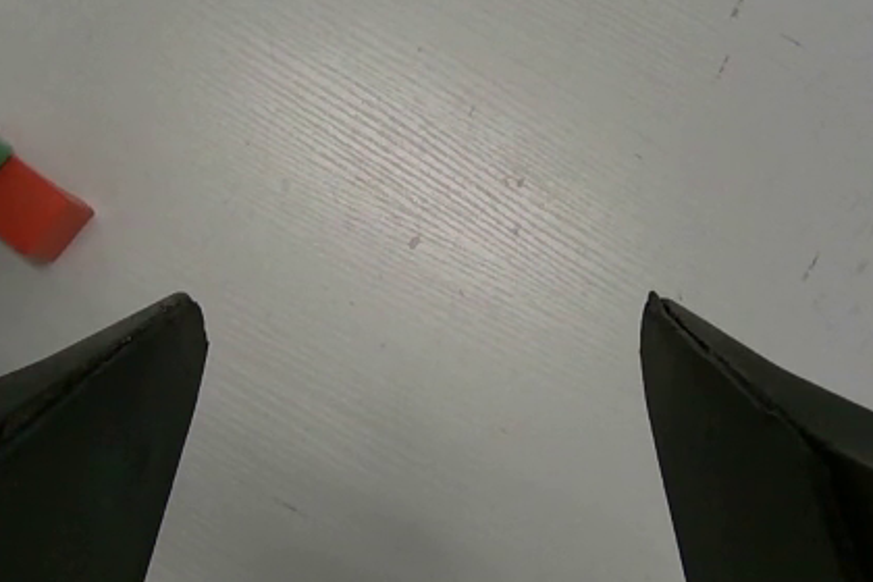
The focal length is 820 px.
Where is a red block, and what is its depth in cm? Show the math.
Location: (19, 206)
Opposite edges: (4, 241), (49, 182)
Apparent span = √((49 - 4)² + (241 - 182)²) = 74 px
True span ≈ 3.1 cm
Distance from the camera = focal length × true span / apparent span = 820 × 3.1 / 74 = 34.4 cm
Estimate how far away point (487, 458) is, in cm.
36.4
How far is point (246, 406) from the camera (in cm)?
36.2
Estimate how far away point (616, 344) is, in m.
0.375
